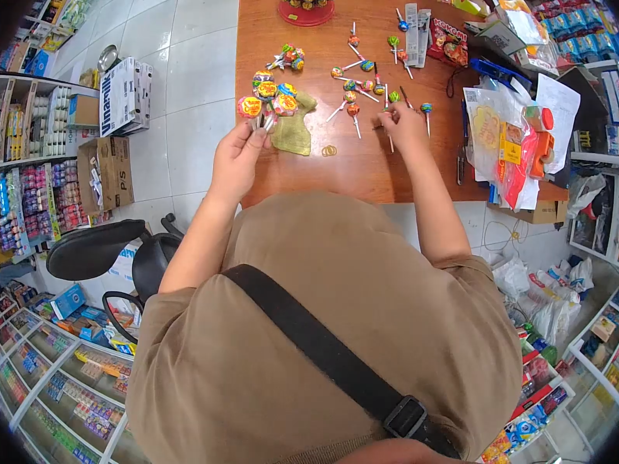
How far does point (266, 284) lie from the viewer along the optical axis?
18.8cm

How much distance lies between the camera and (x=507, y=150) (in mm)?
364

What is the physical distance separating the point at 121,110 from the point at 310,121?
1242 mm

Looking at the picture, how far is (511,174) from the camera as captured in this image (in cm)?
38.9

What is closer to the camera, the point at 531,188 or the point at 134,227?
the point at 531,188

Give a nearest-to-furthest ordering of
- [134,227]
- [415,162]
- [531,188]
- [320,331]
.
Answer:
[320,331], [415,162], [531,188], [134,227]

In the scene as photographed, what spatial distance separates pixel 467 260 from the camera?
29.4cm

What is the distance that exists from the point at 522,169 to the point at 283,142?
567mm

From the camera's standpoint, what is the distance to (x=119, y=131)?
976 mm

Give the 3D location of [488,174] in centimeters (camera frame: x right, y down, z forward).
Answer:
(38.5, -11.9, 39.1)

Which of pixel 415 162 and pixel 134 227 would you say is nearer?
pixel 415 162

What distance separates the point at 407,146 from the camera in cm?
37.7

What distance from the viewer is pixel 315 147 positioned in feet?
1.573

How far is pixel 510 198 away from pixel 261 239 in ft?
1.744

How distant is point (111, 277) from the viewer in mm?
1219

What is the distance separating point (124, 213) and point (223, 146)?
149.6cm

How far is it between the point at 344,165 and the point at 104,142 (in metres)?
1.399

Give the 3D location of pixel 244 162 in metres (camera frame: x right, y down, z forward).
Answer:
(-0.078, -0.083, 0.270)

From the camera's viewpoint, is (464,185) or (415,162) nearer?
(415,162)

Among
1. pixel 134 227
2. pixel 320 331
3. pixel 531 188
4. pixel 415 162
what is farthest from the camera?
pixel 134 227

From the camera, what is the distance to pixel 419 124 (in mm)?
367

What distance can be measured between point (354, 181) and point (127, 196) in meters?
1.451

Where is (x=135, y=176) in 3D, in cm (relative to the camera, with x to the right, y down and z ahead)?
(-118.9, -36.1, 126.6)
